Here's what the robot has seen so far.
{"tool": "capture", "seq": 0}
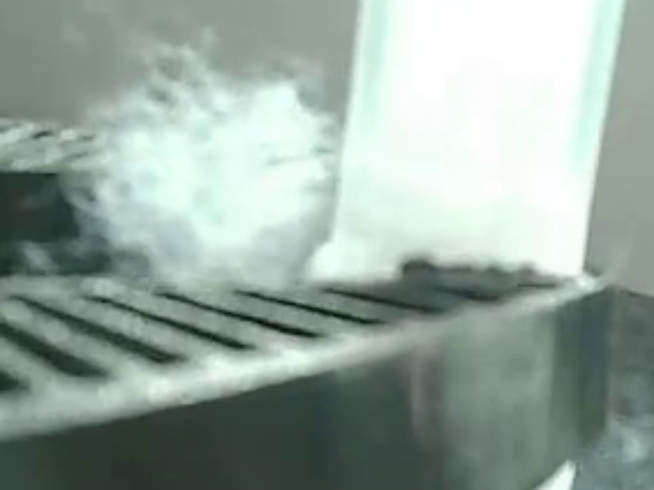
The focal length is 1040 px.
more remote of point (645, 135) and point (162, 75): point (162, 75)
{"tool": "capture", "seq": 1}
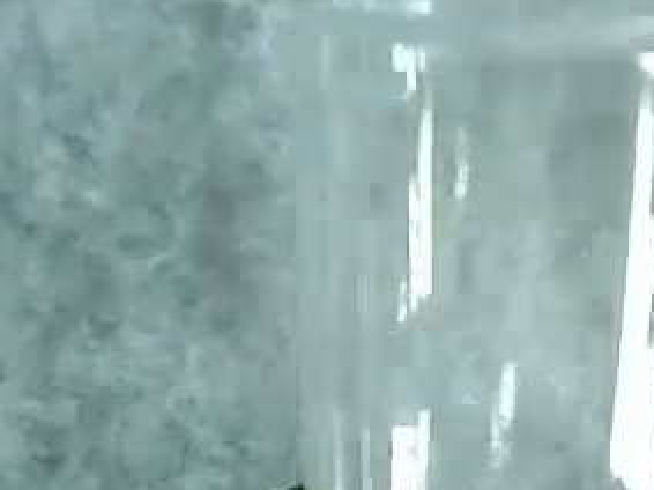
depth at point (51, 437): 5.2 in
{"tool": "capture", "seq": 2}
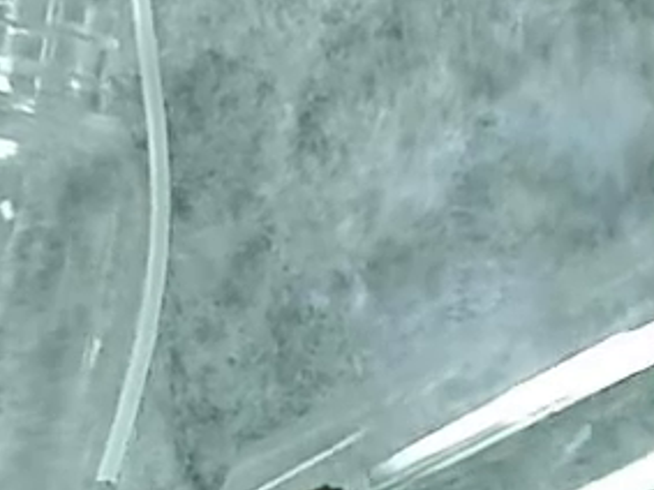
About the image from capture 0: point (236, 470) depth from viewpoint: 2.1 in
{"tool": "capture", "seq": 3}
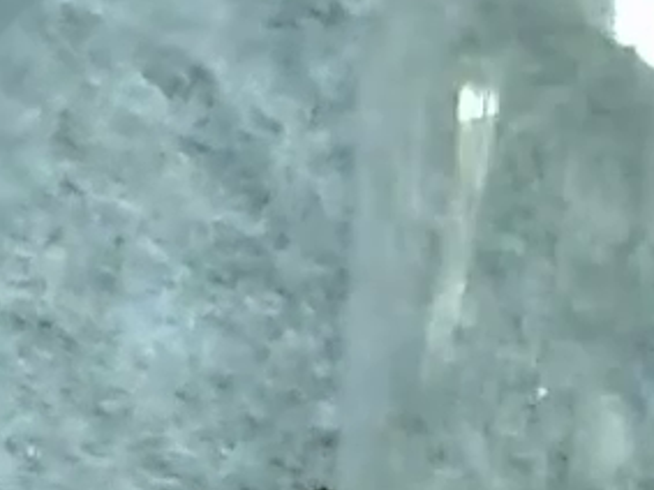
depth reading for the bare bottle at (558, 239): 4.2 in
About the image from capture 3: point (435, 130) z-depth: 4.2 in
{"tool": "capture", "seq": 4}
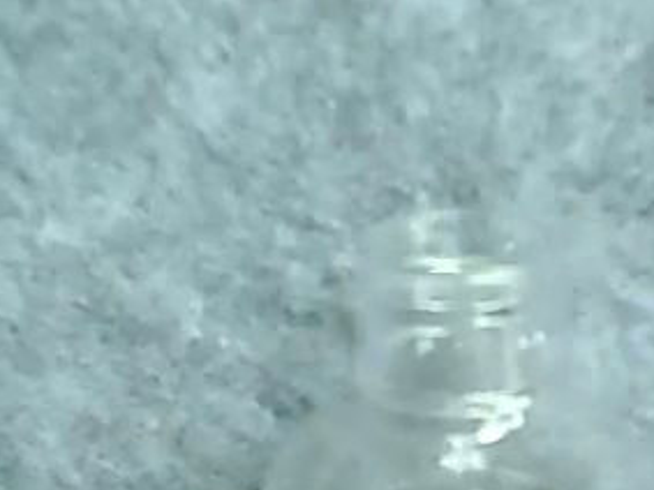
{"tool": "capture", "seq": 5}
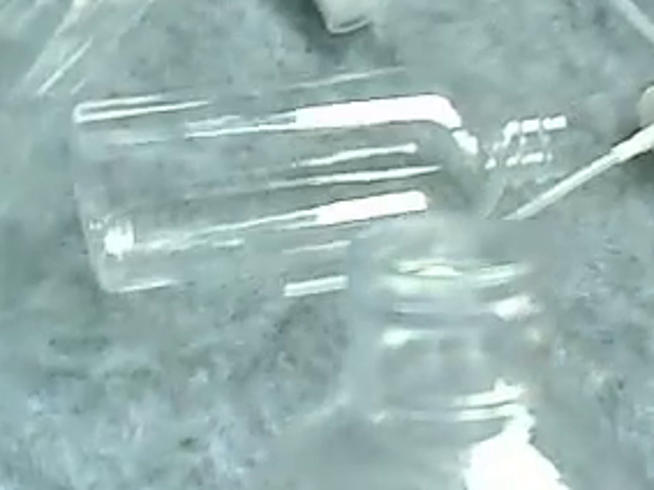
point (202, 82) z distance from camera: 10.8 in
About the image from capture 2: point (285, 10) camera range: 6.7 in
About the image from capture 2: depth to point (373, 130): 6.4 in
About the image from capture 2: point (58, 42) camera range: 7.6 in
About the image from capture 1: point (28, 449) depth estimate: 5.2 in
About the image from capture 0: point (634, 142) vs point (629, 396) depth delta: 2.5 in
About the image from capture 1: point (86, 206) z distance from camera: 5.1 in
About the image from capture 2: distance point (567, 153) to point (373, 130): 1.2 in
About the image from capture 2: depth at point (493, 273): 6.0 in
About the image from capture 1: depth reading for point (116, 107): 5.0 in
